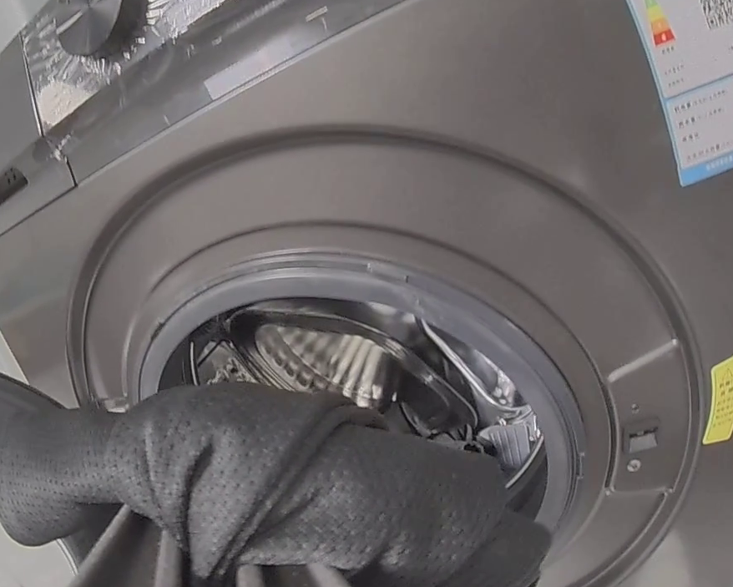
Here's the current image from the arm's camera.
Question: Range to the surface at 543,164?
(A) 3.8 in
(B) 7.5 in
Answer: B

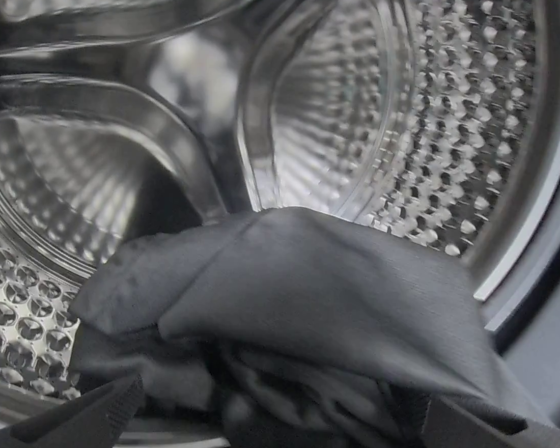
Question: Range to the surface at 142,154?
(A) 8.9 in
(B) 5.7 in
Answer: A

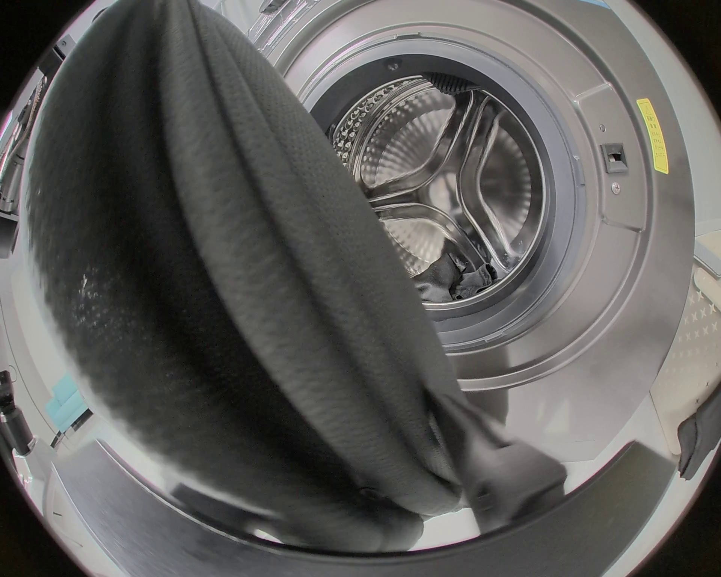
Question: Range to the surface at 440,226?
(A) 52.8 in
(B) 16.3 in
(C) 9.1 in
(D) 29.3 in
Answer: B

